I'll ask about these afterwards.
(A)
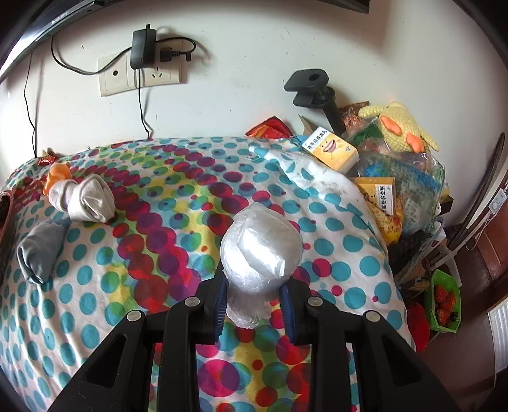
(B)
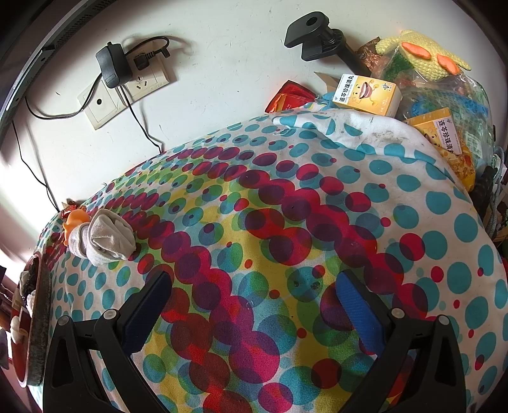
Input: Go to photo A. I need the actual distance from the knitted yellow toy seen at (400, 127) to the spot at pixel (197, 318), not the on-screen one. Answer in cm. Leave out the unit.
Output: 39.5
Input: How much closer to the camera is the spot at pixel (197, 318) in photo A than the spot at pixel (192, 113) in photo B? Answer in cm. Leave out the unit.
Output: 22.7
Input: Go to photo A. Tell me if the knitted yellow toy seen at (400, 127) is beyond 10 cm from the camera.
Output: yes
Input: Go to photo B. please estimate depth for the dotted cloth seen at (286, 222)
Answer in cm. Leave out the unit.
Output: 15.7
